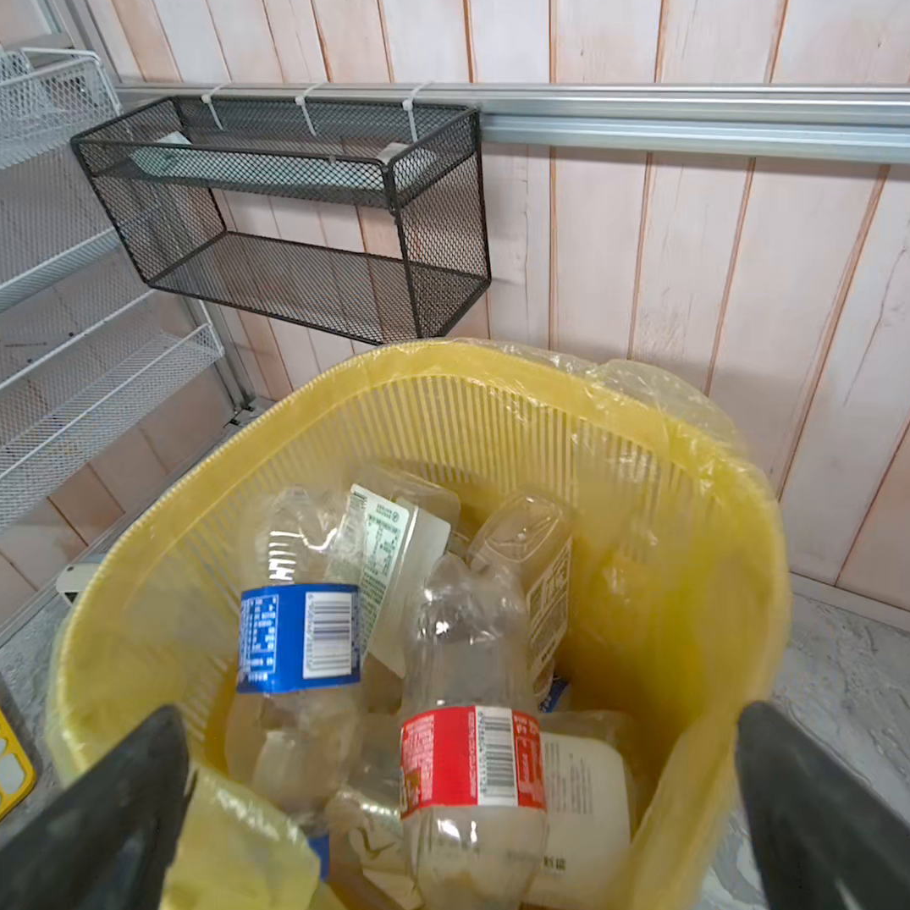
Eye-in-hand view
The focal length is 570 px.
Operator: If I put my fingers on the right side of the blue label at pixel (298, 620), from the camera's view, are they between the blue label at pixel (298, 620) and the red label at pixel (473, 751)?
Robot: Yes.
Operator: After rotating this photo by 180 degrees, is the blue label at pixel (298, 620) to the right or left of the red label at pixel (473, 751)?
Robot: Right.
